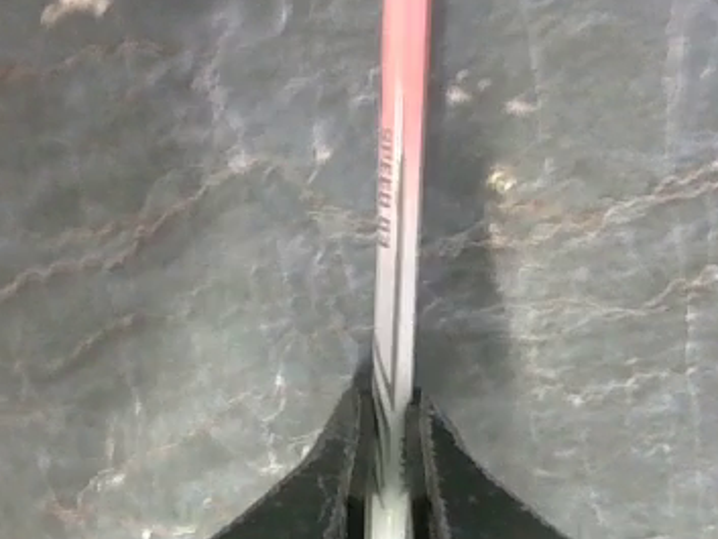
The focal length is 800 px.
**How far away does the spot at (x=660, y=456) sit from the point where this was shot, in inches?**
Roughly 6.0 inches from the viewpoint.

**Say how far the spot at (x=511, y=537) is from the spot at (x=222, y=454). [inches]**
They're about 3.4 inches apart.

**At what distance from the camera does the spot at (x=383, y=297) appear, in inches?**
The camera is 5.7 inches from the spot at (x=383, y=297).

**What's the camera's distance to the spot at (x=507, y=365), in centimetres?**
It's roughly 14.9 centimetres from the lens.

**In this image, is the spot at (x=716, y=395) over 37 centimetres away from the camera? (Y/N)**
N

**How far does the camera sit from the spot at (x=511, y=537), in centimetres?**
Its depth is about 8.0 centimetres.

